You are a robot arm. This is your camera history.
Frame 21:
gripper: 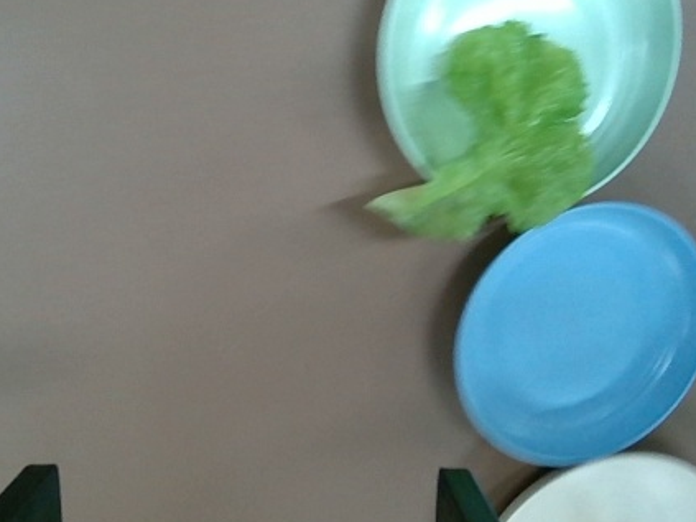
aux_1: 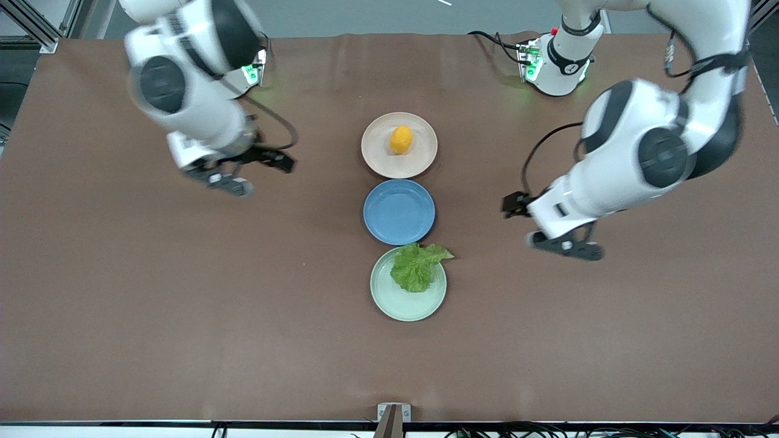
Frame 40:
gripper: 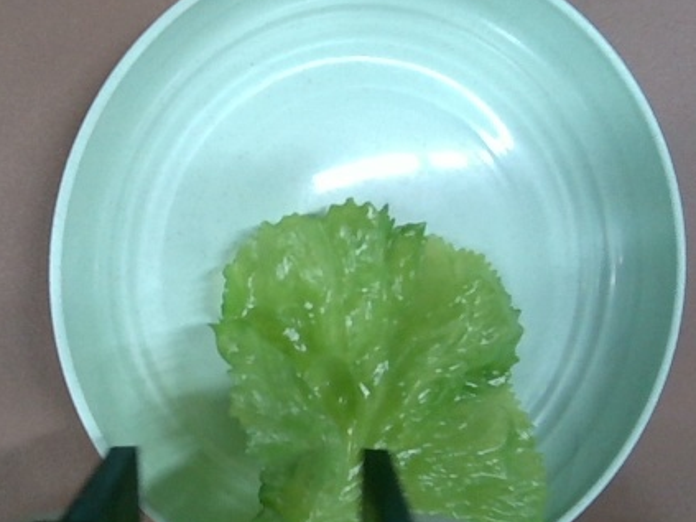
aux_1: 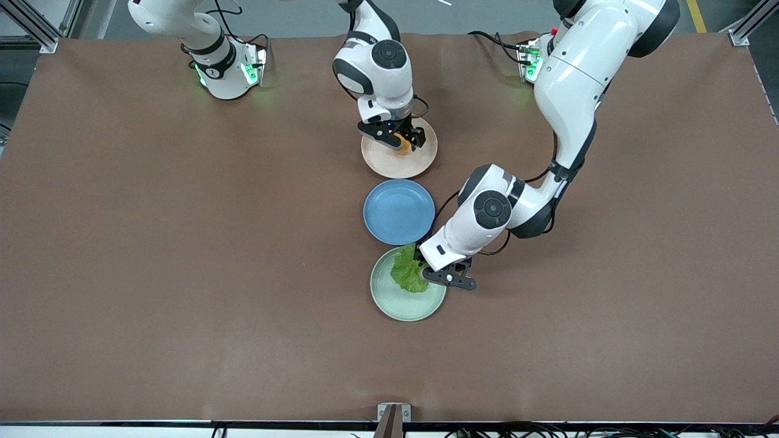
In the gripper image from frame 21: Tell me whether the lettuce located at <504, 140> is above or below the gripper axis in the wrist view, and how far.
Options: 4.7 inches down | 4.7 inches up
4.7 inches up
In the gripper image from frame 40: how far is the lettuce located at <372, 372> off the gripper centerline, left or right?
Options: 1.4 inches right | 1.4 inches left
1.4 inches right
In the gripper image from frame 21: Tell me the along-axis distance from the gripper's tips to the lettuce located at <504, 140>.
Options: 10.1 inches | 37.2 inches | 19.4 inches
10.1 inches
